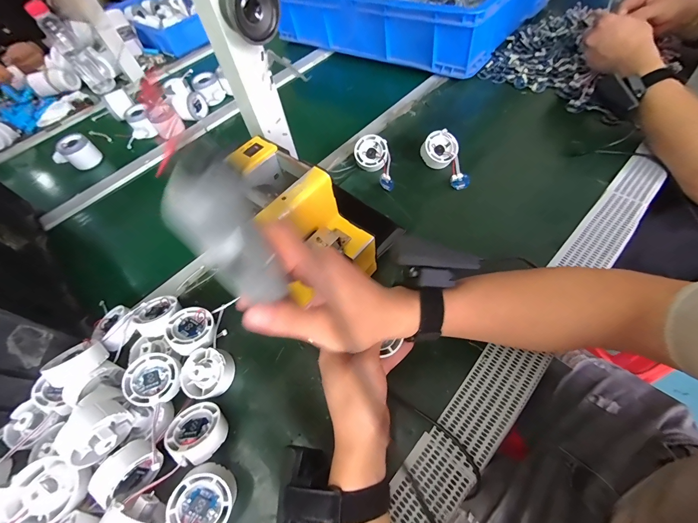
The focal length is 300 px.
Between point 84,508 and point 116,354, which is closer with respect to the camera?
point 84,508

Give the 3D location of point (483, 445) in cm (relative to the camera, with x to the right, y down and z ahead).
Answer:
(12.8, 17.5, 28.6)

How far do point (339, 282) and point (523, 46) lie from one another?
0.737m

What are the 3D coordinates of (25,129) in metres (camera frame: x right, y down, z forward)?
(-0.822, -0.336, 0.765)

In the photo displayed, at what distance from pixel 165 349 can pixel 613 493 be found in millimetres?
558

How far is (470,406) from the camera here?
308 mm

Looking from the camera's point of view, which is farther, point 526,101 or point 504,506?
point 526,101

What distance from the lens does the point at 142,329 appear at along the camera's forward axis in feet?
1.240

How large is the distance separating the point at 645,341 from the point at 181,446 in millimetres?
432

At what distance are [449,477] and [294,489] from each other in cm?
14.4

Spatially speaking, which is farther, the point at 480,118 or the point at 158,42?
the point at 158,42

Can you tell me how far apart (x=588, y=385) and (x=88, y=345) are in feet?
2.314

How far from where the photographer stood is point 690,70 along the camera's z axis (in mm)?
611

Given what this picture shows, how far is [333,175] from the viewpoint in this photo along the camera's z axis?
1.673ft

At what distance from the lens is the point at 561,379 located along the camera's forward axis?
481mm

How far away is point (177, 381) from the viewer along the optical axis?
1.110 feet

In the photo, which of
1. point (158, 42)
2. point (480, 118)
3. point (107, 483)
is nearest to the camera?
point (107, 483)

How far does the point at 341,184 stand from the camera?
1.655ft

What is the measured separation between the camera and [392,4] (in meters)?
0.599

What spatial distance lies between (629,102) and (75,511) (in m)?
0.836

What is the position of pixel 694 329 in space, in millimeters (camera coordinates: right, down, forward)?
(248, 49, 216)

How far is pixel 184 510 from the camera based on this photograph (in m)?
0.270

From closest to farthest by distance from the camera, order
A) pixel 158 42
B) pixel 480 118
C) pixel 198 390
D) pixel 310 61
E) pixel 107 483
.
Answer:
pixel 107 483
pixel 198 390
pixel 480 118
pixel 310 61
pixel 158 42
